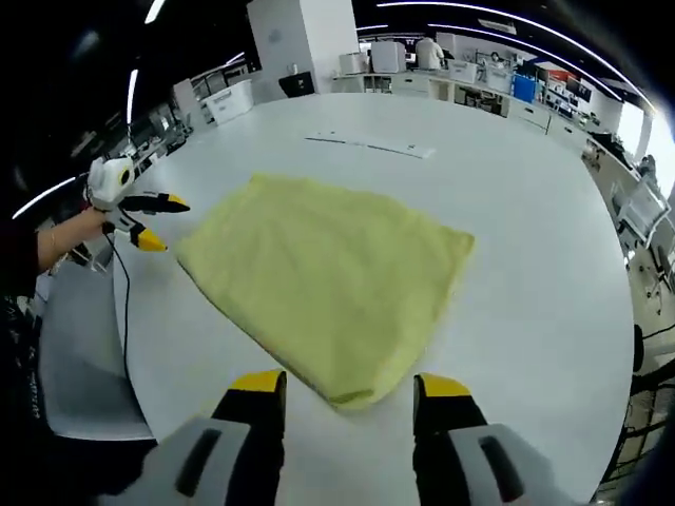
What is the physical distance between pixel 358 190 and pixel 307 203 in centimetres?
7.2

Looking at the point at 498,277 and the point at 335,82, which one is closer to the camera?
the point at 498,277

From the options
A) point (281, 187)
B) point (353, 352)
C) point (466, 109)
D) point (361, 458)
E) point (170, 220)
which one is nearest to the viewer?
point (361, 458)

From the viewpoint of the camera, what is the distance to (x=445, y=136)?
394 mm

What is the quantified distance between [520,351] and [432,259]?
12.3 centimetres

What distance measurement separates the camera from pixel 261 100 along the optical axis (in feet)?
7.753

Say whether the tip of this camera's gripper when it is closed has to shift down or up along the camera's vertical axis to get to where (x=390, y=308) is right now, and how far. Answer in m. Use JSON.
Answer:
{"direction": "up", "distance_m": 0.023}

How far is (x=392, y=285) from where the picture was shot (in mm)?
196

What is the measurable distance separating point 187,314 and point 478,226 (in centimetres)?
36.2

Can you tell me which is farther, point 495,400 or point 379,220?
point 379,220

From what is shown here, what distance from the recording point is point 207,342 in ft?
0.617

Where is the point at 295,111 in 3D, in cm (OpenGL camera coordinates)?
(-20.5, 64.2, -71.0)

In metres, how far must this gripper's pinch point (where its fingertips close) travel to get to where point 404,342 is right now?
0.050

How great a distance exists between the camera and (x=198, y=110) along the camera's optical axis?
3633mm

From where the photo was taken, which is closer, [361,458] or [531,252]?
[361,458]

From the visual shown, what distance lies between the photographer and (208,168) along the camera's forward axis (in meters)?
0.490

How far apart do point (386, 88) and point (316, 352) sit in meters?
3.805

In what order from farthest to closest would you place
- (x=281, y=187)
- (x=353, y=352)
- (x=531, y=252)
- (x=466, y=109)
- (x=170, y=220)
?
1. (x=466, y=109)
2. (x=170, y=220)
3. (x=281, y=187)
4. (x=531, y=252)
5. (x=353, y=352)

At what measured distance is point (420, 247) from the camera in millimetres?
214

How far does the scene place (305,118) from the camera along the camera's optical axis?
0.597 metres

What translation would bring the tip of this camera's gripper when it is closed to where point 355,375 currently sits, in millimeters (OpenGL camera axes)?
(-4, -25, -28)

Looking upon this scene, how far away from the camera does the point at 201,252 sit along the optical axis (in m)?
0.267

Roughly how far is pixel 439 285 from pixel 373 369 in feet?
0.303

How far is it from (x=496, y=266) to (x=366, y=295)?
14.0cm

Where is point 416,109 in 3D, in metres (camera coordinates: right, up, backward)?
(0.220, 0.516, -0.547)

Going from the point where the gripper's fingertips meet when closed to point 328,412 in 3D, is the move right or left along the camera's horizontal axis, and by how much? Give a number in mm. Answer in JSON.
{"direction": "left", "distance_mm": 25}

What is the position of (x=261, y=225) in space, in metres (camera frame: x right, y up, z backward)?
(-0.114, 0.060, -0.275)
